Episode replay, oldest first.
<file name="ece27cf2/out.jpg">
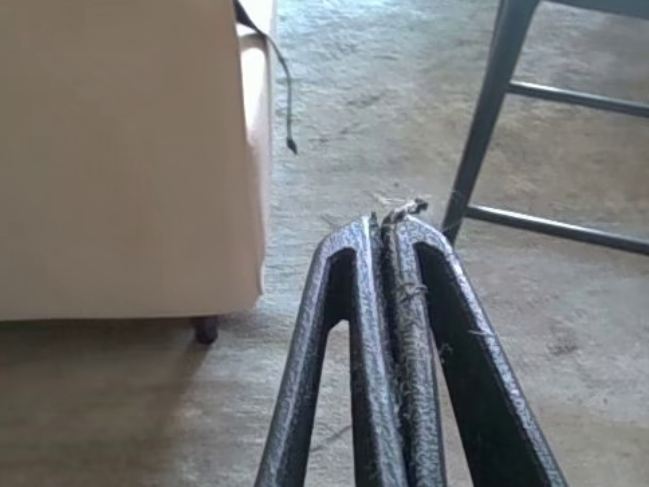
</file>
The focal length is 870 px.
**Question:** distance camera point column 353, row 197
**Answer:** approximately 1.52 metres

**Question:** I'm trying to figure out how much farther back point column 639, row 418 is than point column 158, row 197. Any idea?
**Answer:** approximately 0.20 metres

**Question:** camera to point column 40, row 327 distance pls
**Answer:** approximately 1.33 metres

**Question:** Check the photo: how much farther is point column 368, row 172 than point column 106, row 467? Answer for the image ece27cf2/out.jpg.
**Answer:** approximately 0.40 metres

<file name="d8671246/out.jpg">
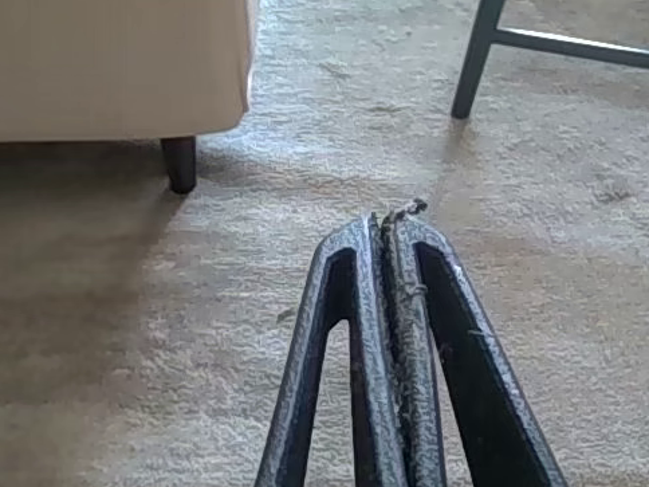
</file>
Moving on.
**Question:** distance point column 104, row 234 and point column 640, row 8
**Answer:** approximately 0.90 metres

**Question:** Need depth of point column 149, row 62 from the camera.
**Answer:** approximately 0.89 metres

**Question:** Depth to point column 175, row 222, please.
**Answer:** approximately 1.07 metres

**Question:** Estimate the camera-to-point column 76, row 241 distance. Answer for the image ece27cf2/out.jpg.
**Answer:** approximately 1.07 metres

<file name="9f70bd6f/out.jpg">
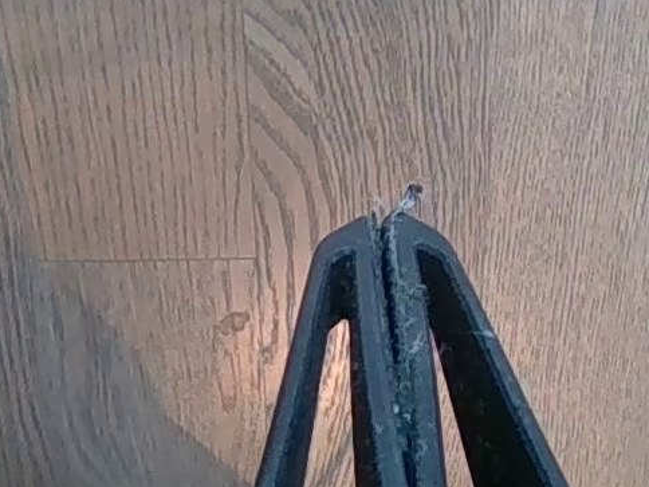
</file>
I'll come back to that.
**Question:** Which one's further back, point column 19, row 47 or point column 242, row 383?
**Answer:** point column 242, row 383

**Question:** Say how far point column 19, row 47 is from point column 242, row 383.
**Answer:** approximately 0.22 metres

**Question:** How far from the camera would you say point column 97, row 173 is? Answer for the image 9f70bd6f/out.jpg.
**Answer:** approximately 0.46 metres

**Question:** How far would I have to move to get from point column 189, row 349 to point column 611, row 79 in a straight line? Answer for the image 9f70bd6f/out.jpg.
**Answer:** approximately 0.27 metres

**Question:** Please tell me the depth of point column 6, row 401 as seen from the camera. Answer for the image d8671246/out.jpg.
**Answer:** approximately 0.89 metres

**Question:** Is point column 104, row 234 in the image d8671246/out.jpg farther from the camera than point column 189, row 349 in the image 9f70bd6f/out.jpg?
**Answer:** yep

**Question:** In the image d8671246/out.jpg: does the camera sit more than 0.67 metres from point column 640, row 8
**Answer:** yep

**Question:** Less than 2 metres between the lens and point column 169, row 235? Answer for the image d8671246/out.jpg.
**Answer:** yep

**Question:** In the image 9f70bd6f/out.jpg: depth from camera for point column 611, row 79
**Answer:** approximately 0.43 metres

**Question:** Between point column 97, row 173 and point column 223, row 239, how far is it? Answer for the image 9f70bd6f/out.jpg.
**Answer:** approximately 0.08 metres

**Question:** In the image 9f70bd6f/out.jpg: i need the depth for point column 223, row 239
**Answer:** approximately 0.47 metres

